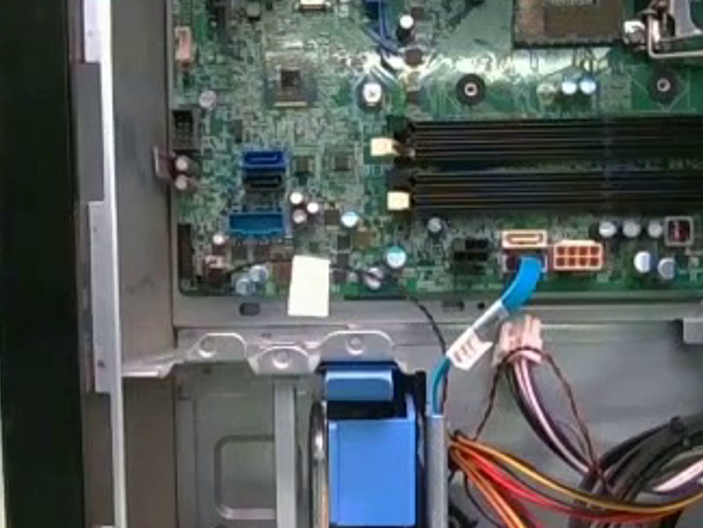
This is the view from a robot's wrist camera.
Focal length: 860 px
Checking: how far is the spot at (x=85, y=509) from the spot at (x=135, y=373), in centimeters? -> 3.5 cm
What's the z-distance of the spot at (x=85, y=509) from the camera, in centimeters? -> 19.2 cm
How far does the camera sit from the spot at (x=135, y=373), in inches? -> 8.2 in
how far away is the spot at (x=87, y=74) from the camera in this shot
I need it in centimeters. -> 20.1 cm
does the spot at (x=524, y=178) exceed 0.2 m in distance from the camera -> yes
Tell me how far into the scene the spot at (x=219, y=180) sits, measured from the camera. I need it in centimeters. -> 35.2 cm
